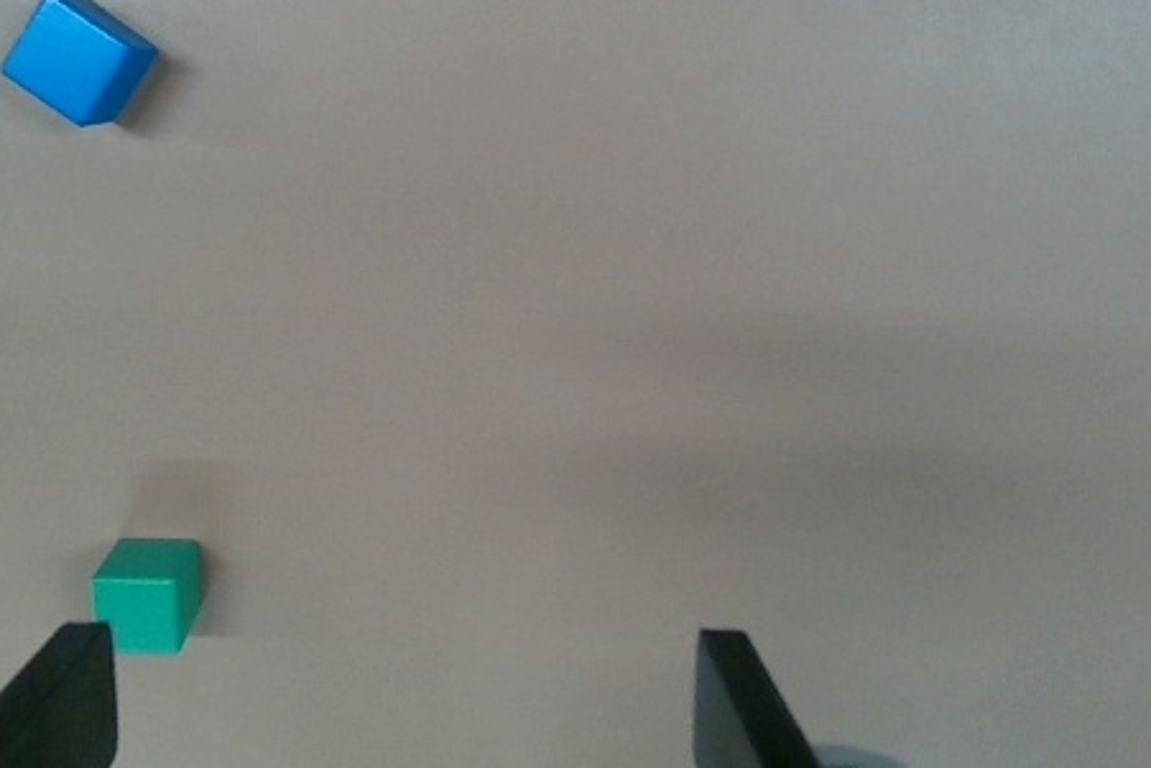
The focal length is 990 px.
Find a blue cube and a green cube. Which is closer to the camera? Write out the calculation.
Blue cube: pixel (80, 59), depth ≈ 49.4 cm
Green cube: pixel (149, 593), depth ≈ 57.0 cm
Compare the depths: 49.4 < 57.0
Closer to the camera: blue cube
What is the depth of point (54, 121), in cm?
55.0
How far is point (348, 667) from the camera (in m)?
0.64
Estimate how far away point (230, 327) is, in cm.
58.1
